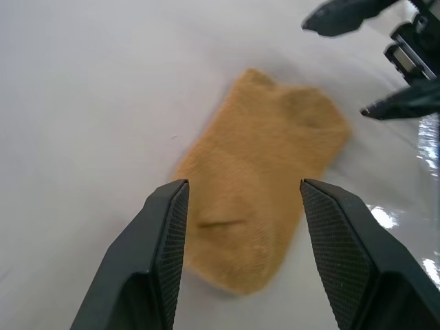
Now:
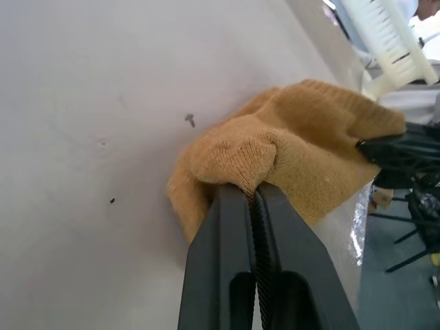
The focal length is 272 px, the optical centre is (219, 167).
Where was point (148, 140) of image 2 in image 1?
[197, 133]
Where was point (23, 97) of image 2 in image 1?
[112, 128]
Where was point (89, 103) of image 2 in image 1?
[150, 120]
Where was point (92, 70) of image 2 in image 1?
[146, 98]
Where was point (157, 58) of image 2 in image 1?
[187, 73]
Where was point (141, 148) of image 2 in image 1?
[194, 139]
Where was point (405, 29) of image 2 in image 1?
out of view
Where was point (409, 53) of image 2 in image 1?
out of view
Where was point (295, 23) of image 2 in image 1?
out of view
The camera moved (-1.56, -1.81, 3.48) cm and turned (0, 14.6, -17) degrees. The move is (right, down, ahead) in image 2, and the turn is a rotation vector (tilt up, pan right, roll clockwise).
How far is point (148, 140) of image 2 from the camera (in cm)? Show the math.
In image 1: (197, 133)
Lens distortion: small
With the camera's turn undone = (197, 133) rotated by (0, -14.6, 17) degrees = (137, 116)
Shift in y = 116 − 140 = -24 px
Pixels from centre = 116 − 167 = -51 px
Depth = (focal length × move down − pixels from centre × move ahead) / shift = (272 × (-1.81) − (-51) × 3.48) / (-24) = (-492.32 − (-177.48)) / (-24) = -314.84 / (-24) = 13.1 cm
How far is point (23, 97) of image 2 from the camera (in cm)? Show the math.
In image 1: (112, 128)
Lens distortion: too large to triangulate
Depth by eye ≈ 9.6 cm
